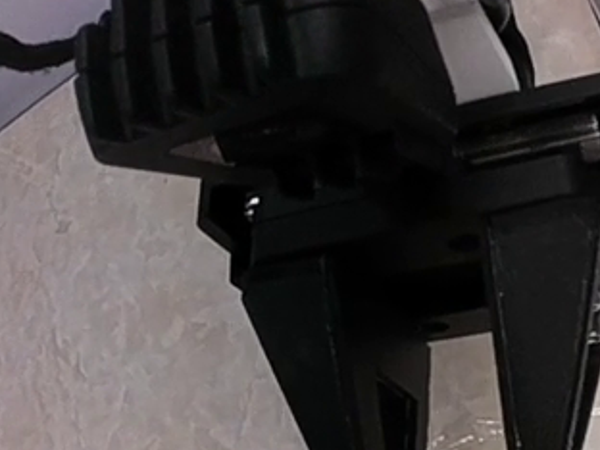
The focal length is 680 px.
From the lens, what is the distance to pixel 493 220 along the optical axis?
0.120 m

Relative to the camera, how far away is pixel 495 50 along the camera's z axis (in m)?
0.122

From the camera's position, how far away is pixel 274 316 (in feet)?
0.444

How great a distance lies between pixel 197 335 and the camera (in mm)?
456

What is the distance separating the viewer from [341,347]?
0.422 feet

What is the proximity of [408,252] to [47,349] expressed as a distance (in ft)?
1.603

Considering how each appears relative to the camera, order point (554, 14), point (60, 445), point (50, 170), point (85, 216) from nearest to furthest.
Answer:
point (554, 14) → point (60, 445) → point (85, 216) → point (50, 170)

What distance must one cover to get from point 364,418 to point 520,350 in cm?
3.3

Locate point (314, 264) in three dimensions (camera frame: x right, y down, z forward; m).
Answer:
(0.003, 0.008, 0.133)

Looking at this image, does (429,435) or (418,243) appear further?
(429,435)

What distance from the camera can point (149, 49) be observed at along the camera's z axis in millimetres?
66

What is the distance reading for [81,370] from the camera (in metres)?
0.515

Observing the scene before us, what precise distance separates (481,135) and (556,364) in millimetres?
49

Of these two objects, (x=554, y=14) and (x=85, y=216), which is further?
(x=85, y=216)

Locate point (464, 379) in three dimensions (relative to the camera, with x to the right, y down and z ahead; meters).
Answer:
(0.085, 0.081, 0.340)

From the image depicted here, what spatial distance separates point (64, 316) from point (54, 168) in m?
0.160

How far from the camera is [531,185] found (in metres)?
0.119

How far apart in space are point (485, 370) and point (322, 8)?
0.306 meters

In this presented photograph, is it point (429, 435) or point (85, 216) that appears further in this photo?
point (85, 216)

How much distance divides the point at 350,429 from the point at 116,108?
0.081m

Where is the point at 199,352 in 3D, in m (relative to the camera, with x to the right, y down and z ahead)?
(-0.068, 0.086, 0.450)

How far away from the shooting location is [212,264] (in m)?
0.469

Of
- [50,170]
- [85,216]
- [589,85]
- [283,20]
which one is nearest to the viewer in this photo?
[283,20]
